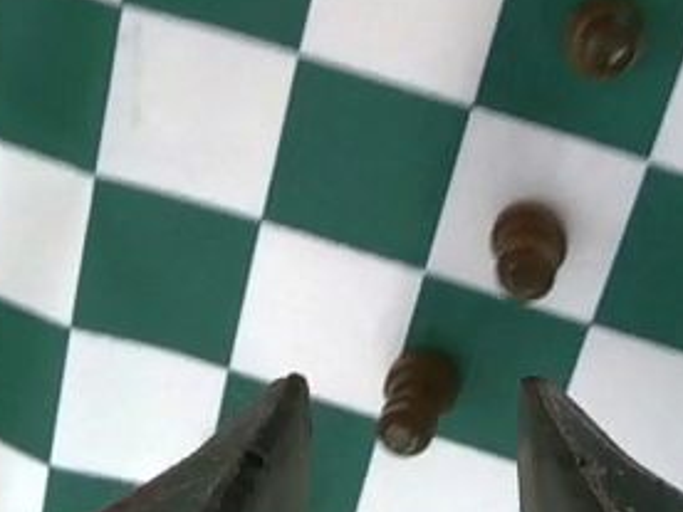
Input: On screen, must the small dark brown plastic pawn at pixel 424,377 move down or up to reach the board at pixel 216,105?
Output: up
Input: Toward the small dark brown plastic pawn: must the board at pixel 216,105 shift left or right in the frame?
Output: right
